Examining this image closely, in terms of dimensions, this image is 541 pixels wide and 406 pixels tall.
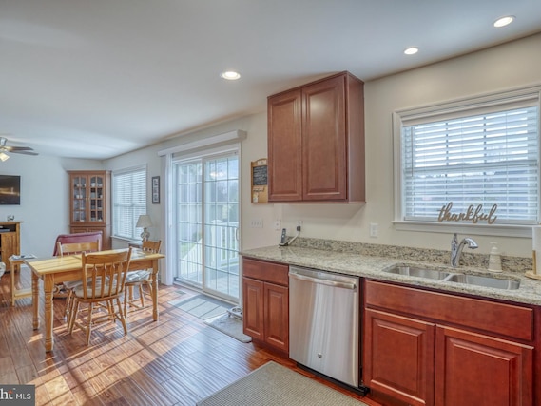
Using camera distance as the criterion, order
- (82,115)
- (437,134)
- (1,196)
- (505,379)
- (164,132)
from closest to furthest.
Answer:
(505,379)
(437,134)
(82,115)
(164,132)
(1,196)

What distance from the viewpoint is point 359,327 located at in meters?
2.16

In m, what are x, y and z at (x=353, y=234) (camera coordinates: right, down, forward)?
(0.77, 0.29, 2.87)

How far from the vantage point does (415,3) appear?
168 centimetres

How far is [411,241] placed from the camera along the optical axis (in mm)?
2516

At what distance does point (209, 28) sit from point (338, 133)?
1.26 metres

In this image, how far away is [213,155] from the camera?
170 inches

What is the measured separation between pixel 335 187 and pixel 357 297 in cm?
91

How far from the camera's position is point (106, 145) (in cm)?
558

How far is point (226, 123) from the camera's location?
4.05m

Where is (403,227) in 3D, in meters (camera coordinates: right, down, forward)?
(1.10, 0.20, 2.55)

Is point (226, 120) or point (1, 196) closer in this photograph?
point (226, 120)

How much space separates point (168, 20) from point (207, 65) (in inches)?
24.2

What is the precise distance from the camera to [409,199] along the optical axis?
2.57m

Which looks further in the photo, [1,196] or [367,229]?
[1,196]

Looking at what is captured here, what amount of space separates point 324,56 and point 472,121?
1184mm

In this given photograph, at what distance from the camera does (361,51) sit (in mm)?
2233

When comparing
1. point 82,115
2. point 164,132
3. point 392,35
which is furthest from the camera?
point 164,132

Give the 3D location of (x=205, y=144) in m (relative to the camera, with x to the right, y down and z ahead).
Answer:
(-0.88, -0.80, 4.23)

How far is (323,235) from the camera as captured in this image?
3.09 metres

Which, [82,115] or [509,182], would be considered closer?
[509,182]

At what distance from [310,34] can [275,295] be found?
2.02 meters

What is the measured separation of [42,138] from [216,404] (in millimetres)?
5007
